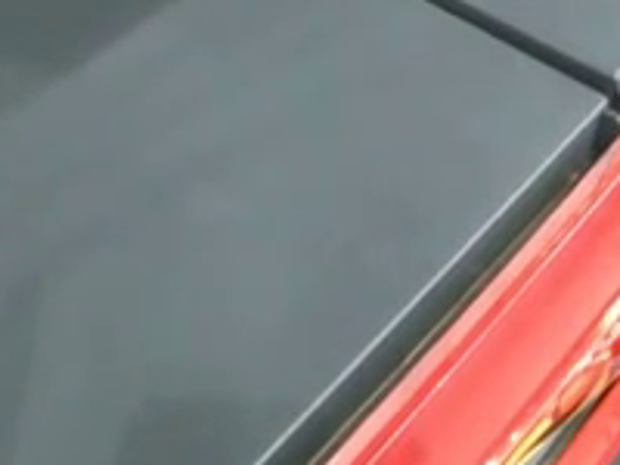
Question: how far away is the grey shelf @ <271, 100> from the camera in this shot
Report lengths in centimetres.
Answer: 29.2

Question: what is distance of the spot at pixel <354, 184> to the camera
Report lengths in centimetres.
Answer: 27.5

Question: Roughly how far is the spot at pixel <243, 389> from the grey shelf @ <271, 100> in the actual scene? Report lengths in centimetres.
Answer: 9.1

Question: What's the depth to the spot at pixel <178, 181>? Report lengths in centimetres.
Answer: 27.4

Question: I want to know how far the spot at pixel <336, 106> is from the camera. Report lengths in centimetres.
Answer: 29.1

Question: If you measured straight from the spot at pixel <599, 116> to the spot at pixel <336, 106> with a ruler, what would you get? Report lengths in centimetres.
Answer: 7.5

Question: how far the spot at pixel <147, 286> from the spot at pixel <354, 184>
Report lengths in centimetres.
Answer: 6.2

